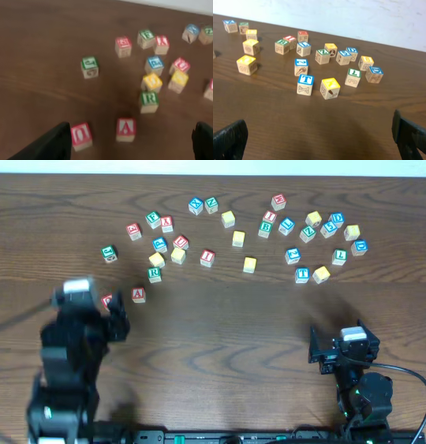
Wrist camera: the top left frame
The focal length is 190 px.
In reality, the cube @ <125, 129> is 32 millimetres wide.
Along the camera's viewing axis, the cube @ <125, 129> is 318 millimetres out.
